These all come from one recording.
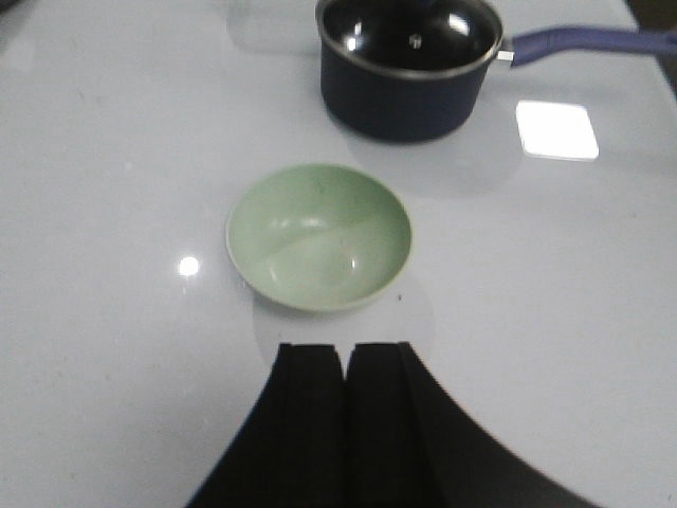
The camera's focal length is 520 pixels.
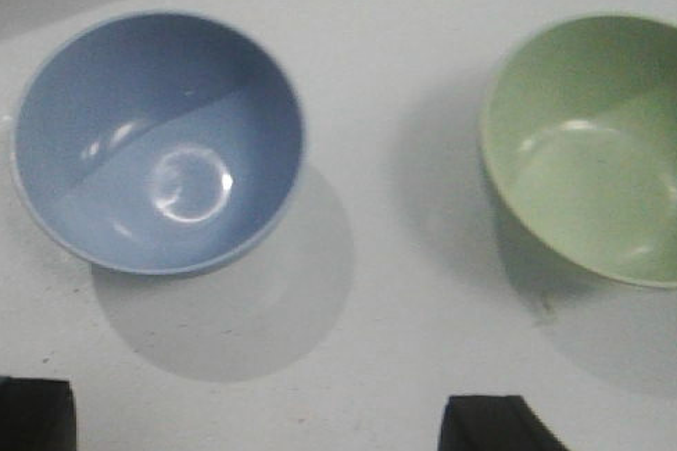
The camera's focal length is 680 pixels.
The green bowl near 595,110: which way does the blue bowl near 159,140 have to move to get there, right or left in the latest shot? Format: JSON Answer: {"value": "right"}
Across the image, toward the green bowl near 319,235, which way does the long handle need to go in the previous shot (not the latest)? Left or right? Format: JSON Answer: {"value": "left"}
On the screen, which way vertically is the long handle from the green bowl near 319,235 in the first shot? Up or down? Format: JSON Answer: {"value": "up"}
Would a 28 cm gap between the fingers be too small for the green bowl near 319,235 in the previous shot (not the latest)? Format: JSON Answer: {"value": false}
